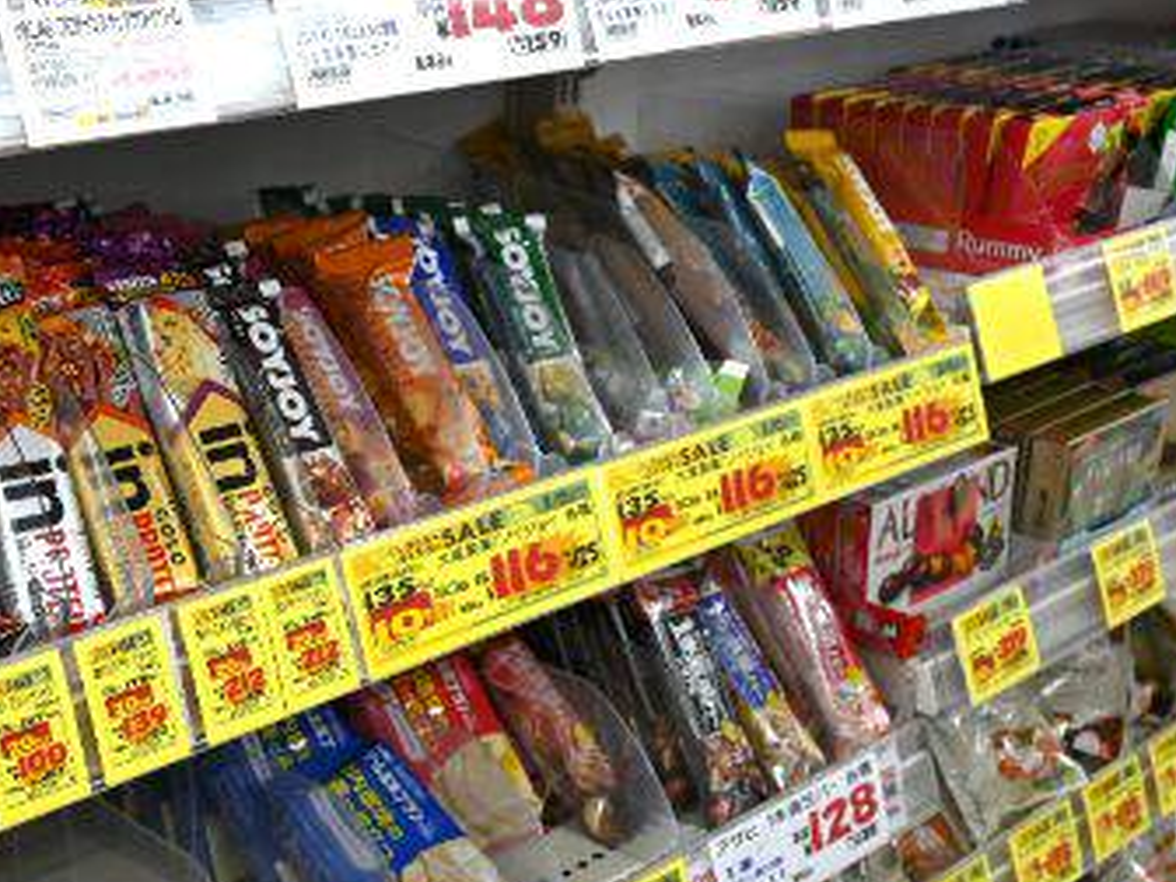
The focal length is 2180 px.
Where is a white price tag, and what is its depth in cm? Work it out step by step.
Pixel: (421, 15)
Edge pixels: (278, 26), (572, 5)
Apparent span = sqrt((572 - 278)^2 + (26 - 5)^2) = 295 px
True span ≈ 10.3 cm
Distance = focal length * true span / apparent span = 2180 * 10.3 / 295 = 76.1 cm
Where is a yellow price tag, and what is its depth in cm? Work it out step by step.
Pixel: (477, 572)
Edge pixels: (355, 621), (603, 519)
Apparent span = sqrt((603 - 355)^2 + (621 - 519)^2) = 268 px
True span ≈ 10.2 cm
Distance = focal length * true span / apparent span = 2180 * 10.2 / 268 = 83.0 cm
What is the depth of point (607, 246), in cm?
100.6
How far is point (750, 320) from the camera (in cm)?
99.4
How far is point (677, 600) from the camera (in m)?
0.991
